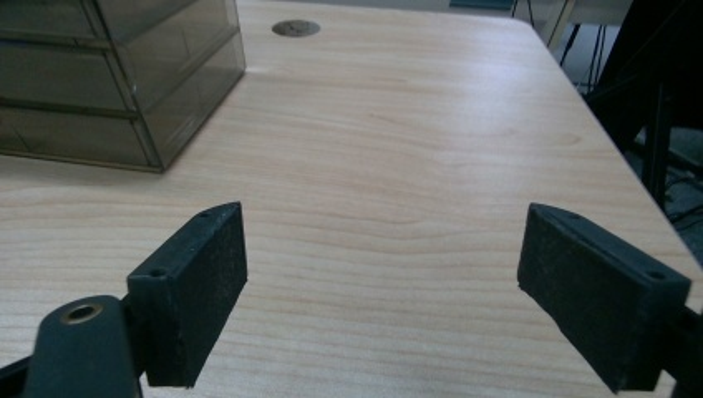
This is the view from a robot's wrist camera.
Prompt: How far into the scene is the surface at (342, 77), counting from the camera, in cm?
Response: Relative to the camera, the surface at (342, 77) sits at a depth of 29.1 cm.

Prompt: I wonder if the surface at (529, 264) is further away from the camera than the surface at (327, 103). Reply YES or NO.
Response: NO.

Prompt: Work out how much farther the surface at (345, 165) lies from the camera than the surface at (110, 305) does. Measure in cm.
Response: The front-to-back separation from the surface at (110, 305) back to the surface at (345, 165) is 14.8 cm.

